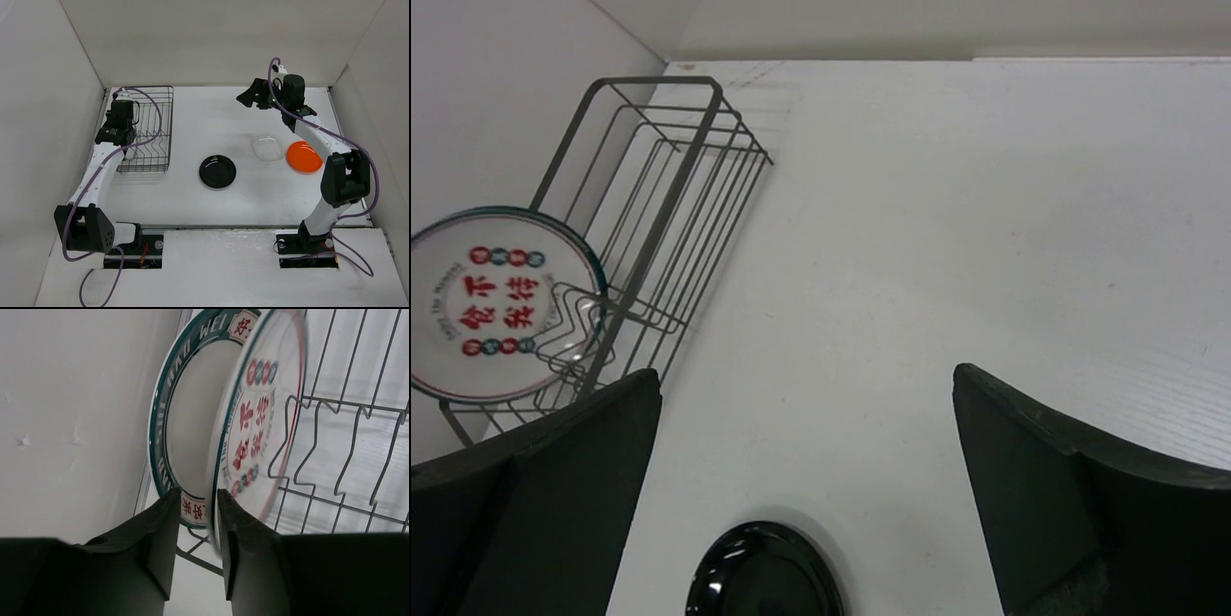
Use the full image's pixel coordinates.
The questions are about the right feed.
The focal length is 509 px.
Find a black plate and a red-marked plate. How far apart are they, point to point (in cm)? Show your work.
Black plate: at (762, 572), depth ≈ 38.3 cm
Red-marked plate: at (499, 308), depth ≈ 52.1 cm
Gap across the image ≈ 35.2 cm
Depth gap = 52.1 - 38.3 = 13.8 cm
Total distance = sqrt(gap across the image^2 + depth gap^2) = sqrt(35.2^2 + 13.8^2) = 37.8 cm
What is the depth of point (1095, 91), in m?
0.364
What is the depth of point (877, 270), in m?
0.420
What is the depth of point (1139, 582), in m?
0.063
